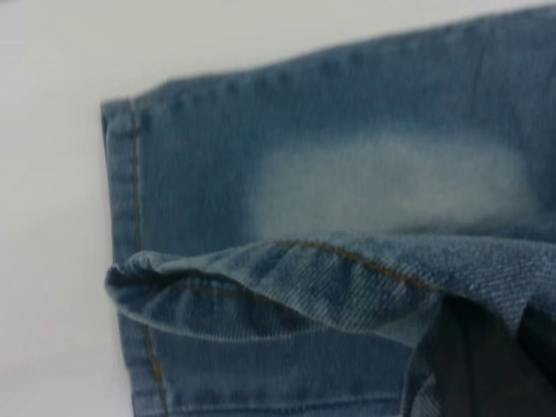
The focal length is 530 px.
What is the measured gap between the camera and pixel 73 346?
0.942ft

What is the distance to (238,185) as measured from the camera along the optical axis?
1.016 ft

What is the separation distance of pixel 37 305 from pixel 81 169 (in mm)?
84

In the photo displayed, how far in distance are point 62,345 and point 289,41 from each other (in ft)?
0.762

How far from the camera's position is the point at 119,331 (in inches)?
11.52

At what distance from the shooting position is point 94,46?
36.3 centimetres

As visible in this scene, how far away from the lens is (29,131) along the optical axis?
1.102 ft

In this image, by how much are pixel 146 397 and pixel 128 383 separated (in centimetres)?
1.2

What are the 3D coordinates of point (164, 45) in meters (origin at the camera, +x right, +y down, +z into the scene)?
(-0.079, -0.113, 0.357)

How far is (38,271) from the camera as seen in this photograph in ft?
0.990

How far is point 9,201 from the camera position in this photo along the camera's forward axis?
1.042 ft

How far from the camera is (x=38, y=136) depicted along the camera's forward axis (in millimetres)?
335

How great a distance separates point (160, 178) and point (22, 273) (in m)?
0.093

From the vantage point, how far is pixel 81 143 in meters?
0.333

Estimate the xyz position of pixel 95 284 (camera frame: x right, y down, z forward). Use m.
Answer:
(-0.106, 0.039, 0.300)

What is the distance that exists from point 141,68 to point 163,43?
2.3 cm

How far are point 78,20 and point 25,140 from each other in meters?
0.098

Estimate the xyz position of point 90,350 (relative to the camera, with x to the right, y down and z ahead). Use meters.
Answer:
(-0.103, 0.073, 0.287)
